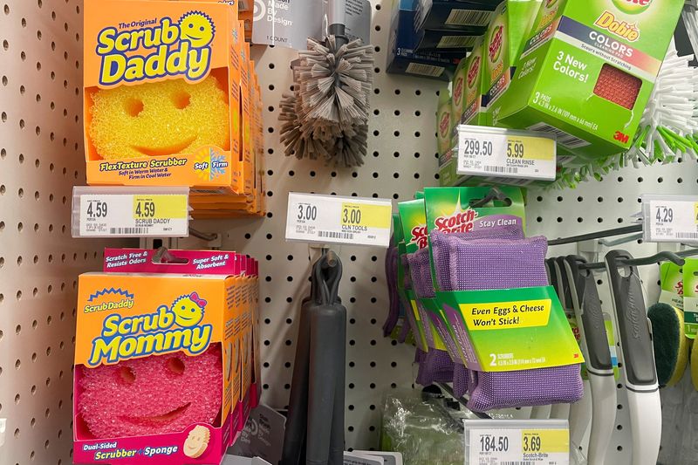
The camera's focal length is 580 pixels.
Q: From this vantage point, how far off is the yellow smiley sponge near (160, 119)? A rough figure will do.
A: about 17 inches
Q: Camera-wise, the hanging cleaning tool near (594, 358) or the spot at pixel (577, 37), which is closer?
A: the spot at pixel (577, 37)
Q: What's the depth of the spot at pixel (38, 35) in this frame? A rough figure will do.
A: about 18 inches
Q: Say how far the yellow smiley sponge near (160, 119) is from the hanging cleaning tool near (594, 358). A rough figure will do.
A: about 16 inches
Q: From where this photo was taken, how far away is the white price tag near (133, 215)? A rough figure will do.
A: about 16 inches
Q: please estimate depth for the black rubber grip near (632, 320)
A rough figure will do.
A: about 18 inches
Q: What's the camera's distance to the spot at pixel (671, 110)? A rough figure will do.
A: about 18 inches
